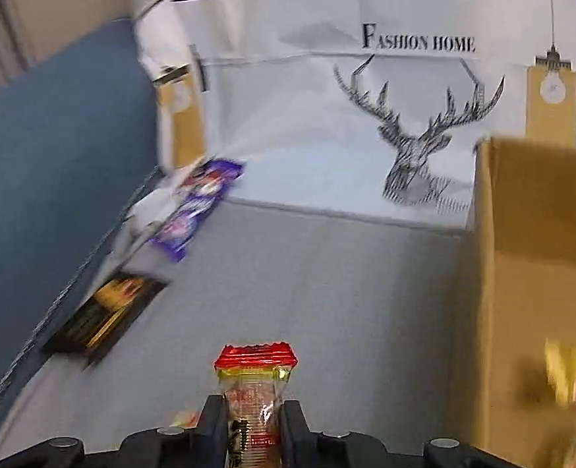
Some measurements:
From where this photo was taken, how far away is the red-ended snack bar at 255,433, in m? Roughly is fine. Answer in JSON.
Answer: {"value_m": 0.12}
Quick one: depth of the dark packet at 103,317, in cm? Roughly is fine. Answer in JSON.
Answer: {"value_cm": 37}
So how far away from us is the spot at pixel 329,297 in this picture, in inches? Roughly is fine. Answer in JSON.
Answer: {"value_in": 15}
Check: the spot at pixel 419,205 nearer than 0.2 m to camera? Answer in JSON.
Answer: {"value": false}
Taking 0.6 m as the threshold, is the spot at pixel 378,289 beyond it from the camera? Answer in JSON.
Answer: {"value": false}
